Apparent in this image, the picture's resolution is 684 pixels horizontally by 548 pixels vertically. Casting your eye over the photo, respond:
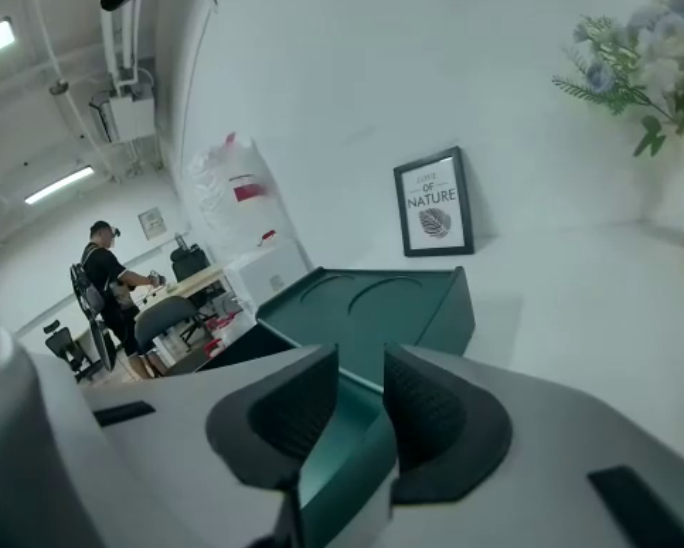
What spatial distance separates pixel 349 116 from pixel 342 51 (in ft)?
0.54

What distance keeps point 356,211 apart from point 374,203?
0.08m

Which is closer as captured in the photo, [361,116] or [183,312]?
[361,116]

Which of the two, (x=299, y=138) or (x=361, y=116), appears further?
(x=299, y=138)

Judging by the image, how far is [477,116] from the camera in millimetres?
265

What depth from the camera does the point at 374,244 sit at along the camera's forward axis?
23.81 inches

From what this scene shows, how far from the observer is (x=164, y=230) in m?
3.58

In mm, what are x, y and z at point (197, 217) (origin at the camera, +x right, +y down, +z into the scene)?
(-2152, -769, 2778)

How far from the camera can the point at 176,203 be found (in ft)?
12.01

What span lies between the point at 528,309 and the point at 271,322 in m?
0.31

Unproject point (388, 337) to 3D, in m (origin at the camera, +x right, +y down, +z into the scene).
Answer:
(0.037, 0.051, 0.168)

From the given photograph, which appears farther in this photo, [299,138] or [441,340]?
[299,138]

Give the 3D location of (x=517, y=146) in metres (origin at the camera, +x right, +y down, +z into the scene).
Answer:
(0.294, -0.202, 0.250)

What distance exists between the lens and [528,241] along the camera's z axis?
0.29m

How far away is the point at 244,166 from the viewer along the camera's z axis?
775 millimetres

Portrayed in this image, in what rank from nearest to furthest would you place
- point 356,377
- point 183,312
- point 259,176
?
point 356,377 → point 259,176 → point 183,312

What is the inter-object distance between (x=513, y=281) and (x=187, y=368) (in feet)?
4.98

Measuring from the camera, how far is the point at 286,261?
2.916ft

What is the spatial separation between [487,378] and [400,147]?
45.8 centimetres

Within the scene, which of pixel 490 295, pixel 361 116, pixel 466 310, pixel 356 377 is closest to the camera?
pixel 356 377

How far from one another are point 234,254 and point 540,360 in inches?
38.75

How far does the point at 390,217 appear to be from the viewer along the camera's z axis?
517 mm

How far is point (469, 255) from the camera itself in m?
0.35
